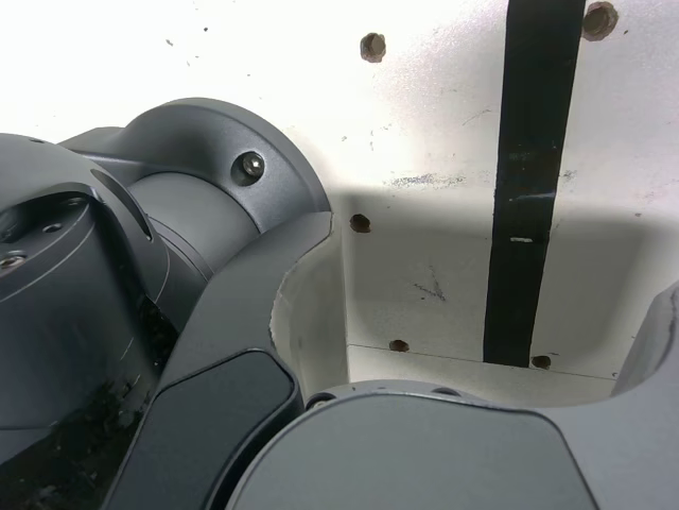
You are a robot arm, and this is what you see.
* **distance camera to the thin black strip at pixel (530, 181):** 14.3 cm
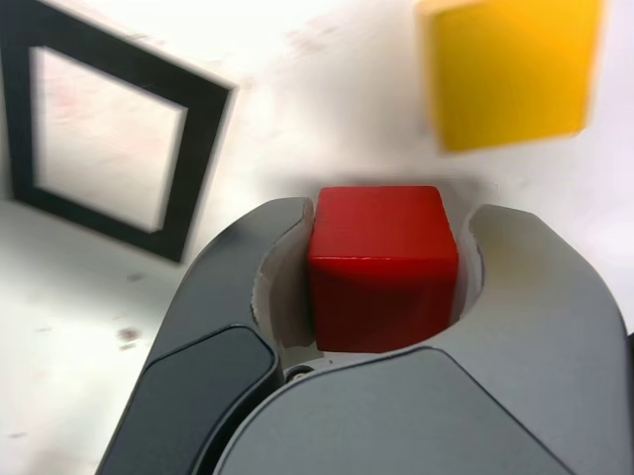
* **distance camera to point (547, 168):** 15.8 cm
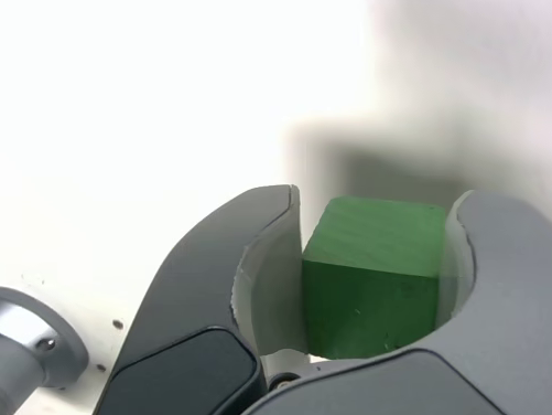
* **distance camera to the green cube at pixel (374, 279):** 11.1 cm
